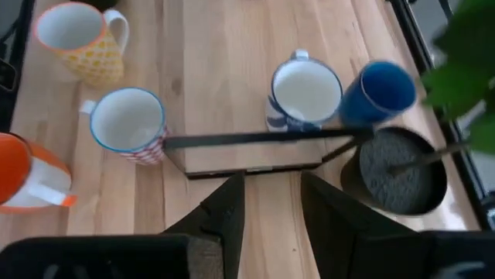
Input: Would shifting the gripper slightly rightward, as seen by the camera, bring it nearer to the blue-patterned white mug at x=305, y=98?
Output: yes
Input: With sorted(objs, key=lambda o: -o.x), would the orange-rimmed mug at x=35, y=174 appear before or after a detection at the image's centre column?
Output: after
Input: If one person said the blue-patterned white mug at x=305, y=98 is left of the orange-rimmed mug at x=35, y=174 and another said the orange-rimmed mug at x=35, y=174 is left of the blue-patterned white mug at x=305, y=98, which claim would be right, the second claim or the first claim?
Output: the second claim
